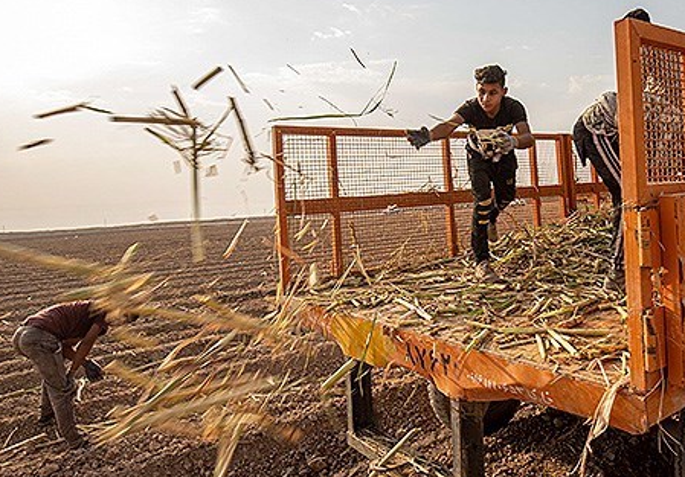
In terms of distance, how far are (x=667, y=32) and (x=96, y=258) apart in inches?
928

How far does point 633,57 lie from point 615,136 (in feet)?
5.72

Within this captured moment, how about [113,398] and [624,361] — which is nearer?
[624,361]

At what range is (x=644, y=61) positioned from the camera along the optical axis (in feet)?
7.33

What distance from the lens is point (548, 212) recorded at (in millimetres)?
5862

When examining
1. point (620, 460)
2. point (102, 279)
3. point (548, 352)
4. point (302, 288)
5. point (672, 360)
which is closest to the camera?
point (672, 360)

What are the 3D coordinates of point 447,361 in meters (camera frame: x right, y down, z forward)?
(0.48, 0.55, 2.82)

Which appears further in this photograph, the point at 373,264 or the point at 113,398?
the point at 113,398

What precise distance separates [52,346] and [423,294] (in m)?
3.58

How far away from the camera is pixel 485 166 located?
14.8 ft

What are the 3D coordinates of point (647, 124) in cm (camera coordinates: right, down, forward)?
(119, -44, 228)

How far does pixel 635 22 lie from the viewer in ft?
7.03

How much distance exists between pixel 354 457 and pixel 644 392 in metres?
2.88

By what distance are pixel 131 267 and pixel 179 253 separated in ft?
65.0

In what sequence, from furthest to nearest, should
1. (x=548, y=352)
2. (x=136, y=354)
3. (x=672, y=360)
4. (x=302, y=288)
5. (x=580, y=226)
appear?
1. (x=136, y=354)
2. (x=580, y=226)
3. (x=302, y=288)
4. (x=548, y=352)
5. (x=672, y=360)

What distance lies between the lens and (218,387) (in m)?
3.42

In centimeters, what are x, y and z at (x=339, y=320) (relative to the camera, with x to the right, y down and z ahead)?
(0, 46, 366)

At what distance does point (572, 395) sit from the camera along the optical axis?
7.59 ft

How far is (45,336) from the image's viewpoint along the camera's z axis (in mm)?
5902

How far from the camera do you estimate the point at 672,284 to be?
2114mm

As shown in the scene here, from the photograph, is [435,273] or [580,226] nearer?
[435,273]

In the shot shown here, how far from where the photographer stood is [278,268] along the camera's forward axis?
4275 millimetres

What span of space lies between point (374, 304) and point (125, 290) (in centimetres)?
136
